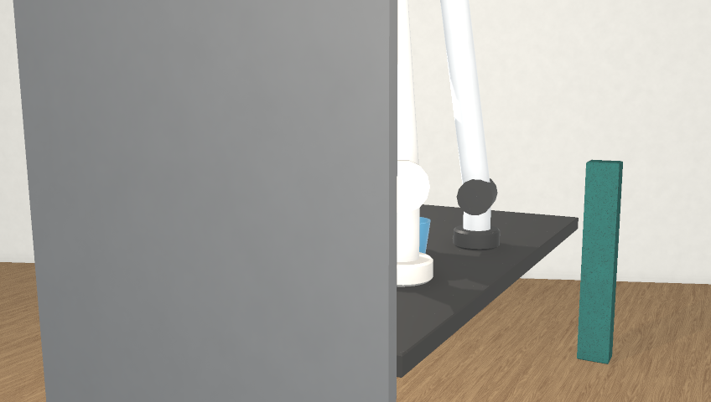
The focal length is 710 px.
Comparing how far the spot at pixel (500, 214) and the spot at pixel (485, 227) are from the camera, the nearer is the spot at pixel (485, 227).
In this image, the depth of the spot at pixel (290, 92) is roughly 0.789 m.
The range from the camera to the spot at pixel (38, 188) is 1.023 m.
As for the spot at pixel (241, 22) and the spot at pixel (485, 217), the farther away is the spot at pixel (485, 217).
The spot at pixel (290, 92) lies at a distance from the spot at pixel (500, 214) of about 1.032 m.
